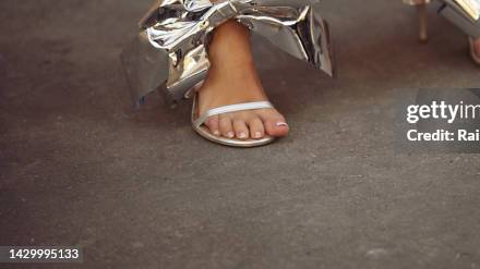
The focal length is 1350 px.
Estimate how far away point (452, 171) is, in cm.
154.4
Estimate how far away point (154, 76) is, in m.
1.650
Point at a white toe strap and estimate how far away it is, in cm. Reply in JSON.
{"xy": [231, 110], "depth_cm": 163.9}
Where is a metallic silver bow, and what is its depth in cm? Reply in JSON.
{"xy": [246, 3], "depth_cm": 163.5}
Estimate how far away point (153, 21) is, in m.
1.657
